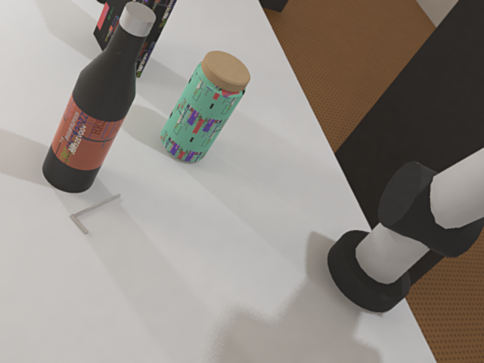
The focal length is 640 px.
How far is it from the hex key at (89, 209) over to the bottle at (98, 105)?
0.134m.
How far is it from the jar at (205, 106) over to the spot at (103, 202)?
0.171m.
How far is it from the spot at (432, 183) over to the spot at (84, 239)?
0.394m.
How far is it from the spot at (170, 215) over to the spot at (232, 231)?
0.084m.
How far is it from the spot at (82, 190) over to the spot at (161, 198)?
0.102m.
